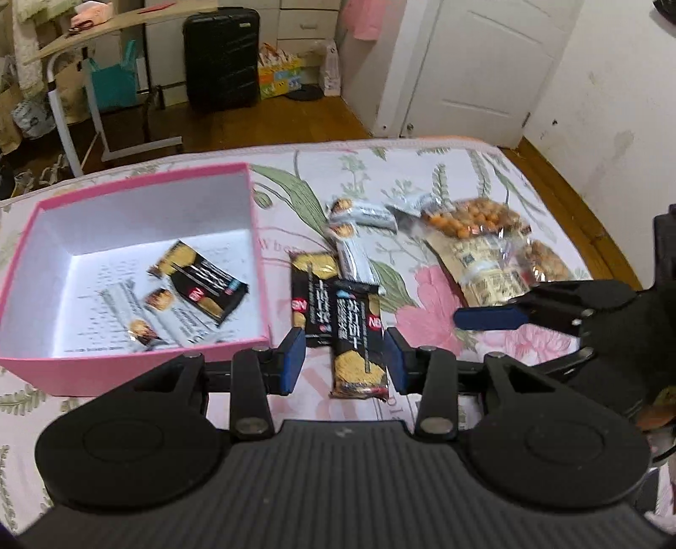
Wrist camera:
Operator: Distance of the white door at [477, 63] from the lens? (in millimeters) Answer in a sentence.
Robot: Along the camera's viewing axis, the white door at [477, 63] is 1177 mm out.
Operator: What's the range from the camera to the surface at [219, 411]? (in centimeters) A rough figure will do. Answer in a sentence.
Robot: The camera is separated from the surface at [219, 411] by 26 cm.
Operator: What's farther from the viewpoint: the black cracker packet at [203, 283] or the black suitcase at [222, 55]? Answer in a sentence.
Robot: Of the black cracker packet at [203, 283] and the black suitcase at [222, 55], the one sitting further away is the black suitcase.
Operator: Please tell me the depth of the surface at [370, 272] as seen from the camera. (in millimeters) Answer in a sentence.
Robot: The range from the camera to the surface at [370, 272] is 366 mm.
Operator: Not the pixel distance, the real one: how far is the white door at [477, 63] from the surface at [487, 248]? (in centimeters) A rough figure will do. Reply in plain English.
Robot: Straight-line distance, the white door at [477, 63] to the surface at [487, 248]: 129 cm.
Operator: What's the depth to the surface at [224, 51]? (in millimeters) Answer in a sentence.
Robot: The estimated depth of the surface at [224, 51] from the camera is 1142 mm.
